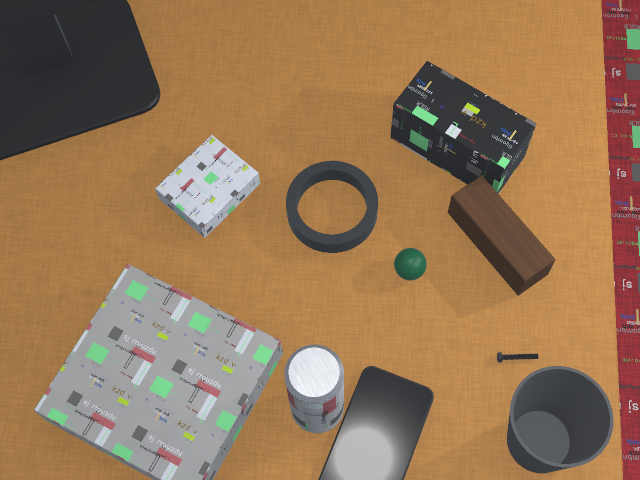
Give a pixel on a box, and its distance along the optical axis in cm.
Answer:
(161, 380), 96.7 cm

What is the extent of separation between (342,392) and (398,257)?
0.603 ft

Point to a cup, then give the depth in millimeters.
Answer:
[558,420], 987 millimeters

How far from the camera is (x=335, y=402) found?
901mm

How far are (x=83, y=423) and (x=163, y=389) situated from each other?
0.267ft

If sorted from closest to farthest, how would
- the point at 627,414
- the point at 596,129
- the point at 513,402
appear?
the point at 513,402 → the point at 596,129 → the point at 627,414

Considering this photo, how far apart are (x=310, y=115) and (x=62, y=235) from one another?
30.6cm

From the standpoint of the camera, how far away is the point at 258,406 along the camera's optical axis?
100.3 cm

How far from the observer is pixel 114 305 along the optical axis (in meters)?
0.998

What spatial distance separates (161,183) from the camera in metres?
1.071

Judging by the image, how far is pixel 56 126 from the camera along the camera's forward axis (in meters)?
1.122

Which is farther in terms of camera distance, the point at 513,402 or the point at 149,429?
the point at 149,429

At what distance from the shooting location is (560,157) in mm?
1106

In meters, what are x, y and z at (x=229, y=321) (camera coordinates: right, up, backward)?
(-0.090, -0.081, -0.989)

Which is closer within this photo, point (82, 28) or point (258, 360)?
point (258, 360)

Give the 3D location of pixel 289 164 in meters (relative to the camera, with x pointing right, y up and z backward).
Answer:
(-0.034, 0.084, -1.109)

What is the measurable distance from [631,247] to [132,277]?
133.7 centimetres

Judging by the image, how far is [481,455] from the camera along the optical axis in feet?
3.213

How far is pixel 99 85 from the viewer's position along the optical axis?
3.748 feet
